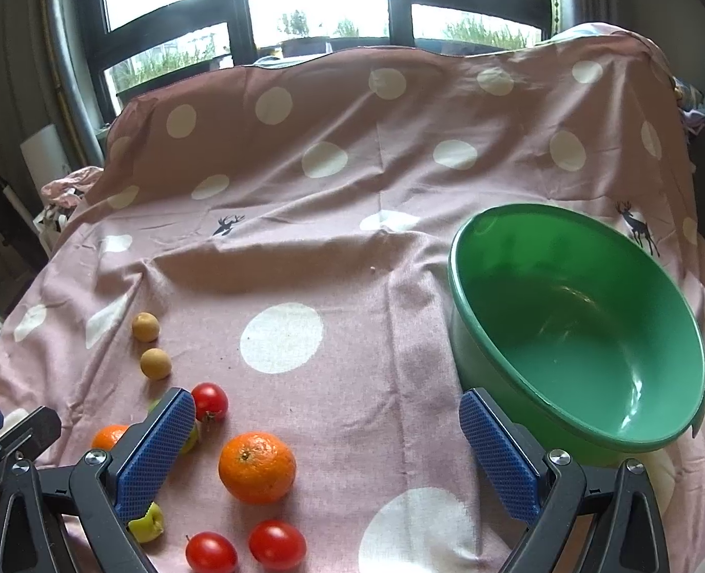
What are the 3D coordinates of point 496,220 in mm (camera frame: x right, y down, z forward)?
(109, -50, 218)

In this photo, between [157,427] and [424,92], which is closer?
[157,427]

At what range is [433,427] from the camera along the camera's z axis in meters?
0.16

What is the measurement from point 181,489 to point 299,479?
7.9 cm

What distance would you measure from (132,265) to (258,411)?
209 mm

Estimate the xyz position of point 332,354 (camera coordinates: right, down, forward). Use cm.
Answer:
(-1.4, 4.9, 22.5)

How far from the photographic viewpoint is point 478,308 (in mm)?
228

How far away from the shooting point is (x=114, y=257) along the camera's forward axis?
1.063 feet

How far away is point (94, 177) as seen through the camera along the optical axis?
0.54 metres

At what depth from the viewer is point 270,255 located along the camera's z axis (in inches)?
11.08

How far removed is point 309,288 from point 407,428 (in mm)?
151

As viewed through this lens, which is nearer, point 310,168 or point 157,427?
point 157,427

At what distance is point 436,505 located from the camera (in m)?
0.13

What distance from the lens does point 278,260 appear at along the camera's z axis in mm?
281

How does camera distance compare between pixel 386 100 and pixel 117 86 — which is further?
pixel 117 86

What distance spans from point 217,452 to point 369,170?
1.231ft

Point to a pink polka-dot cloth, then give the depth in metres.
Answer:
[331, 264], 0.277 metres

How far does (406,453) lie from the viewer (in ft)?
0.51

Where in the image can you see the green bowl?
[659, 439]
